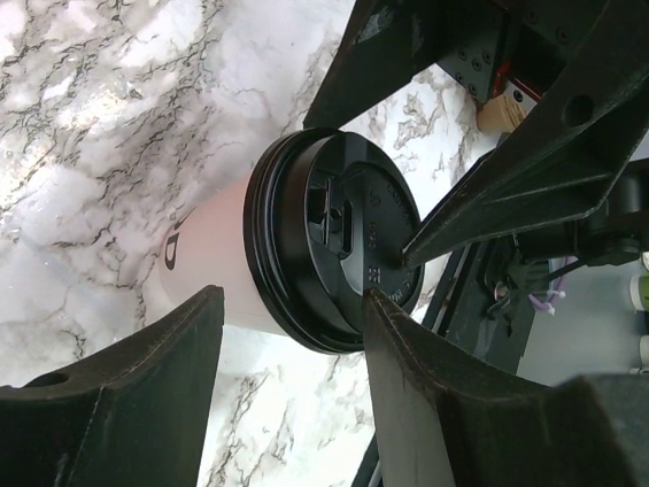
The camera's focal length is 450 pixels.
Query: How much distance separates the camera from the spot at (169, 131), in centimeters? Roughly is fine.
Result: ~25 cm
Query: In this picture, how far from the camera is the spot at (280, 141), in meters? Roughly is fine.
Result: ~0.17 m
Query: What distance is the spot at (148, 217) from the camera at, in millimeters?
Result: ~240 mm
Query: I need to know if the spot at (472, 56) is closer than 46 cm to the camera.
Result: yes
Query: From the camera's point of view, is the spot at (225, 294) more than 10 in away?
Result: no
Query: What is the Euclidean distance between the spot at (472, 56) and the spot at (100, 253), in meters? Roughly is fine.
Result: ~0.20 m
